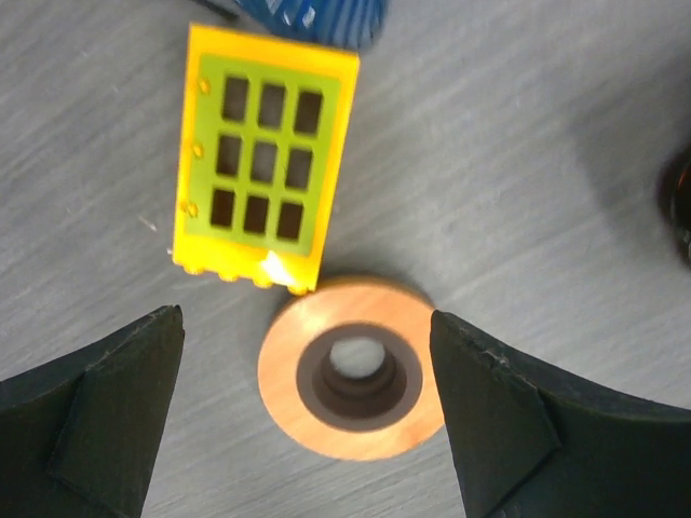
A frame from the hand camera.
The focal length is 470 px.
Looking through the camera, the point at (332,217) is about 0.23 m away.
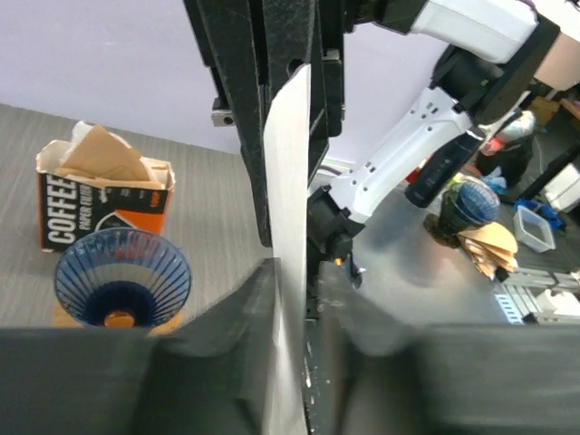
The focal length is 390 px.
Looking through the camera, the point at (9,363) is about 0.03 m away.
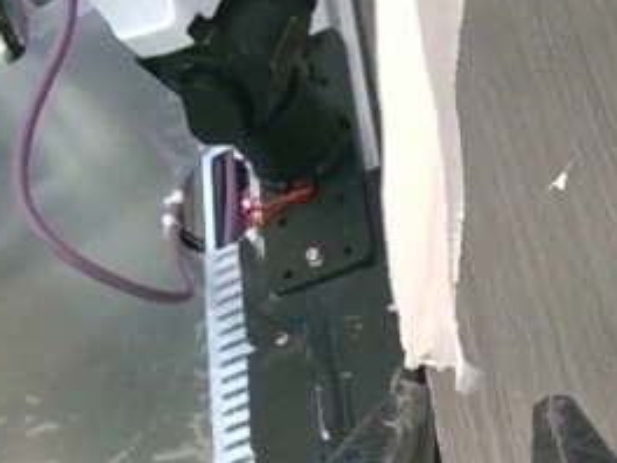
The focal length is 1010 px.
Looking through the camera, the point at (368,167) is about 0.64 m away.
